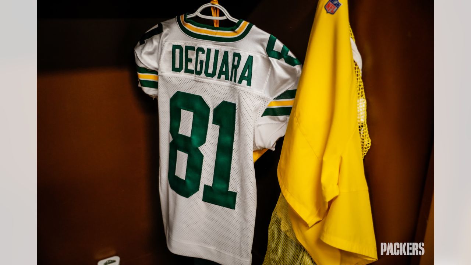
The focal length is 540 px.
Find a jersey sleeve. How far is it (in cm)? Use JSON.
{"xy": [278, 94], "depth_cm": 151.3}
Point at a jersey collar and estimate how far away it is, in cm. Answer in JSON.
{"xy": [213, 31], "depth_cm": 157.1}
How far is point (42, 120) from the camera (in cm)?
184.5
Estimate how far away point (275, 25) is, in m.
1.81
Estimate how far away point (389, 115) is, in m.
1.40
